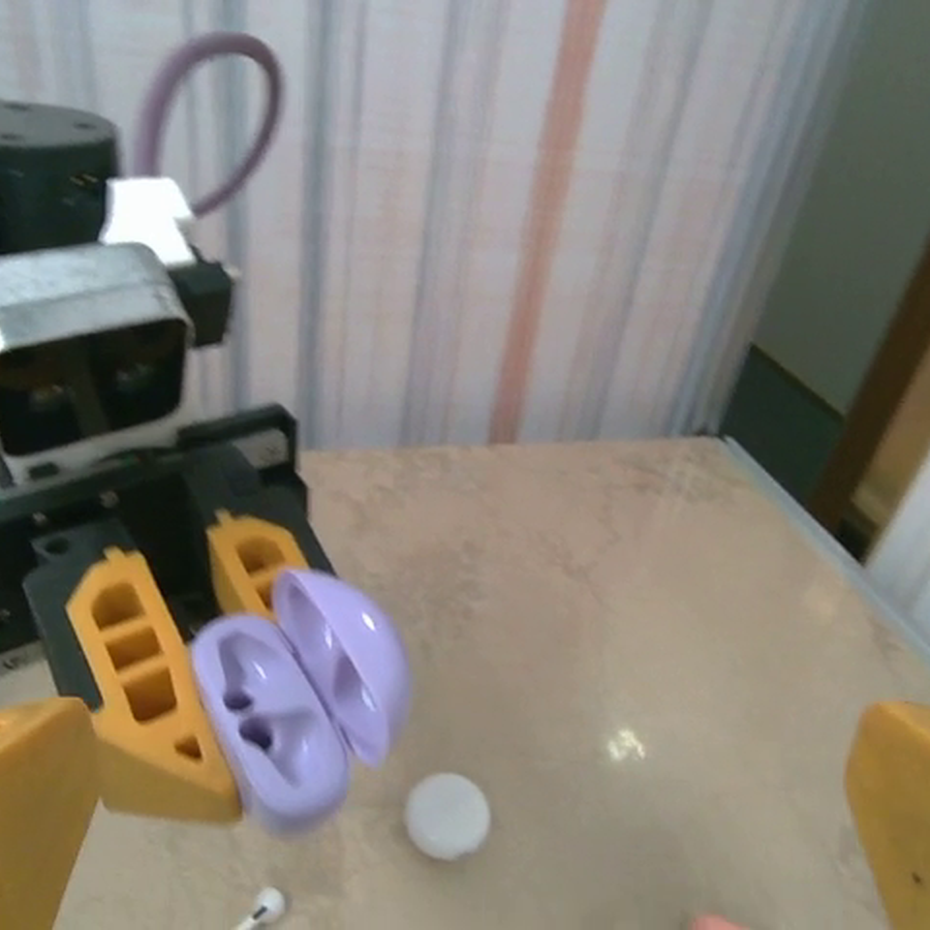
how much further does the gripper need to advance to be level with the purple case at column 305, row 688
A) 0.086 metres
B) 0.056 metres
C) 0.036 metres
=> B
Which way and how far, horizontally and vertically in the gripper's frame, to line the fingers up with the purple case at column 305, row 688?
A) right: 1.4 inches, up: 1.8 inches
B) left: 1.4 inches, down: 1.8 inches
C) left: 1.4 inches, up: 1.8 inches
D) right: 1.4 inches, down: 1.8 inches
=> B
